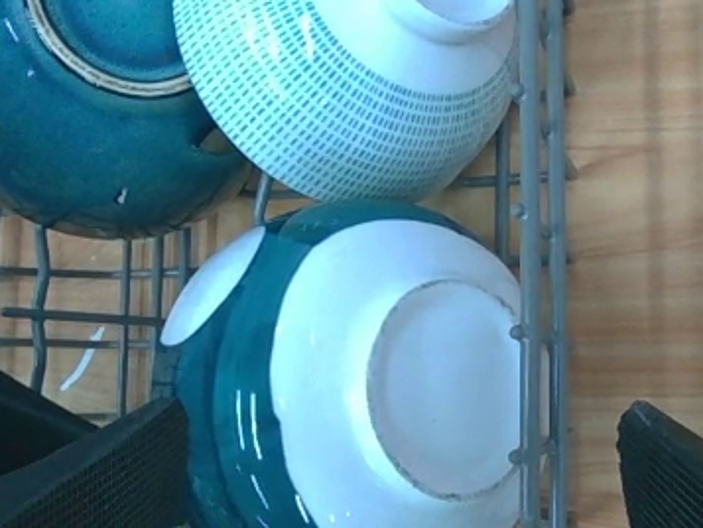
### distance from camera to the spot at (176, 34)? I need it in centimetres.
It's roughly 25.5cm from the lens.

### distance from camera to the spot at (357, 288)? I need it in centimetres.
It's roughly 20.9cm from the lens.

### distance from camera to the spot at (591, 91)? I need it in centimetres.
It's roughly 28.8cm from the lens.

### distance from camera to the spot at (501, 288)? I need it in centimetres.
It's roughly 23.1cm from the lens.

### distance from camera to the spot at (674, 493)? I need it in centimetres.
It's roughly 11.0cm from the lens.

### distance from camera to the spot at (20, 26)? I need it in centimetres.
It's roughly 24.4cm from the lens.

